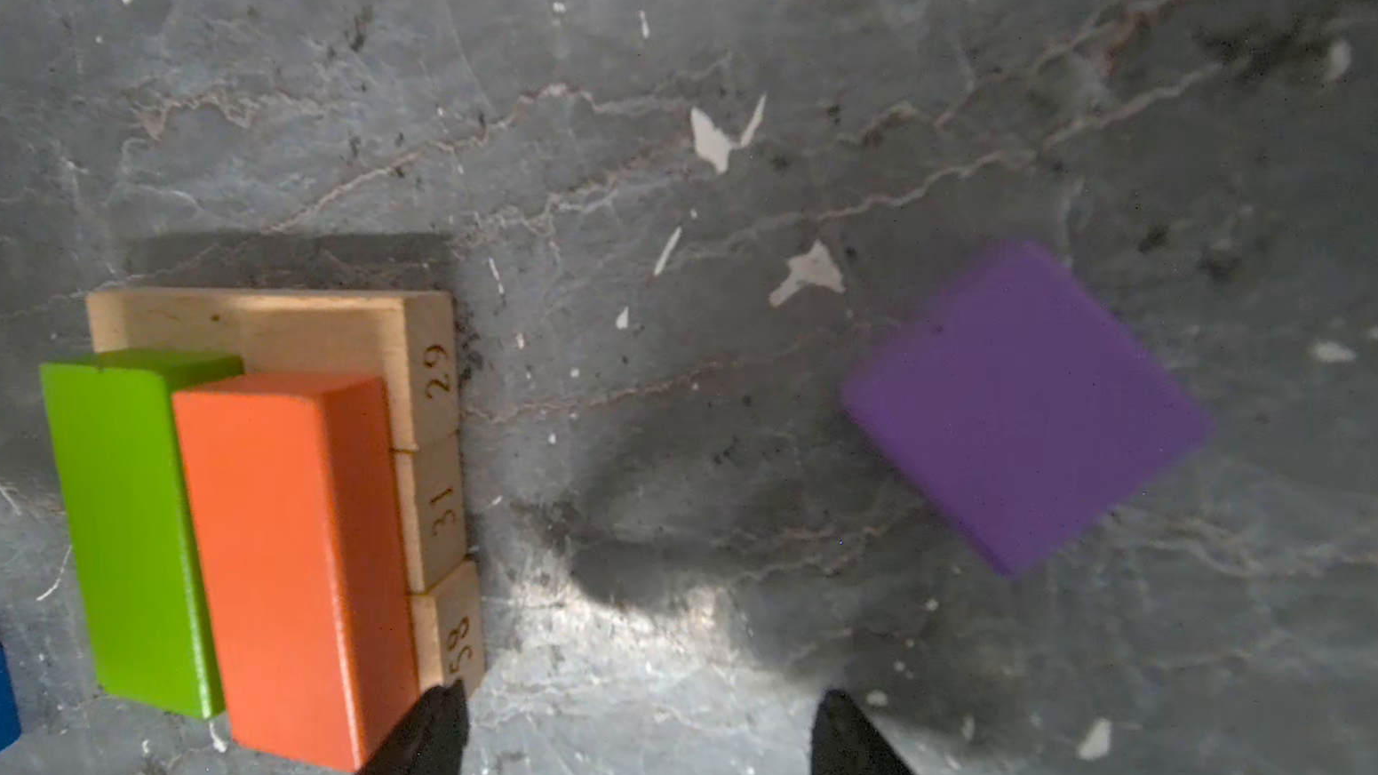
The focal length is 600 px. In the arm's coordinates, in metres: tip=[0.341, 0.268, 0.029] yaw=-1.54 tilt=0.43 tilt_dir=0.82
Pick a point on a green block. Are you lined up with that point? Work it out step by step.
Green block: pixel (107, 394)
Going straight down, the gripper lands at: (659, 651)
Error right in the image ≈ -0.088 m
Error up in the image ≈ 0.046 m
Image right, in the arm's axes = (cos(yaw), sin(yaw)) = (cos(-1.54), sin(-1.54)) = (0.031, -1.000)
Image up, in the arm's axes = (-sin(yaw), cos(yaw)) = (1.000, 0.031)
Move = error right × image right + error up × image up = -0.088 × (0.031, -1.000) + 0.046 × (1.000, 0.031) = (0.043, 0.089) m
Goal = tip + move = (0.341, 0.268) + (0.043, 0.089) = (0.384, 0.357) m
Length of the move = √(0.043² + 0.089²) = 0.099 m
Lined up (within 0.02 m)? 0.099 ≥ 0.02, so no
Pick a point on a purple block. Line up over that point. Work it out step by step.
Purple block: pixel (1014, 402)
Going straight down, the gripper lands at: (659, 651)
Error right in the image ≈ 0.050 m
Error up in the image ≈ 0.050 m
Image right, in the arm's axes = (cos(yaw), sin(yaw)) = (cos(-1.54), sin(-1.54)) = (0.031, -1.000)
Image up, in the arm's axes = (-sin(yaw), cos(yaw)) = (1.000, 0.031)
Move = error right × image right + error up × image up = 0.050 × (0.031, -1.000) + 0.050 × (1.000, 0.031) = (0.052, -0.048) m
Goal = tip + move = (0.341, 0.268) + (0.052, -0.048) = (0.393, 0.220) m
Length of the move = √(0.052² + (-0.048)²) = 0.071 m
Lined up already (within 0.02 m)? 0.071 ≥ 0.02, so no
